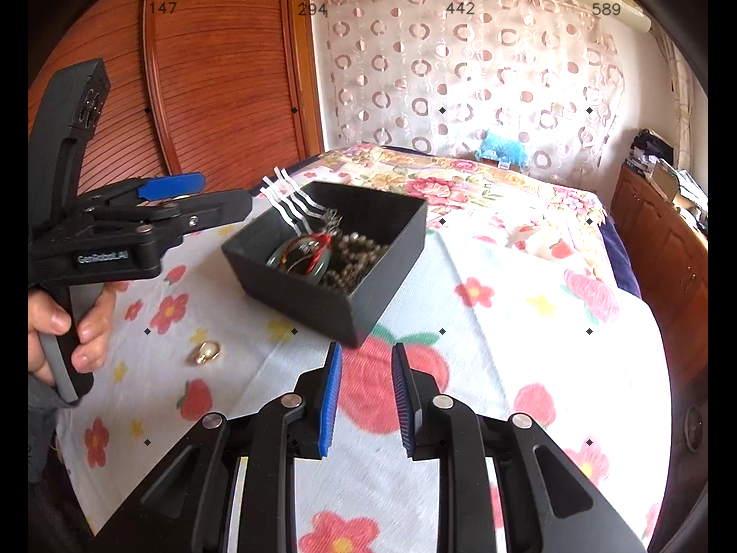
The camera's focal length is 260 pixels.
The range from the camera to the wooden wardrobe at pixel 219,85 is 65 centimetres.
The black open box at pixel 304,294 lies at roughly 16 centimetres from the camera.
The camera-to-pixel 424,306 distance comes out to 20 centimetres.
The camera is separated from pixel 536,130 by 133 centimetres.
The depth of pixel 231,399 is 16 centimetres.
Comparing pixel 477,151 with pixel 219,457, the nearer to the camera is pixel 219,457.
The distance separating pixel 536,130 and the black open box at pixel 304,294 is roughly 204 centimetres.
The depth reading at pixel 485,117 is 147 centimetres.
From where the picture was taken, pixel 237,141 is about 86 centimetres away.
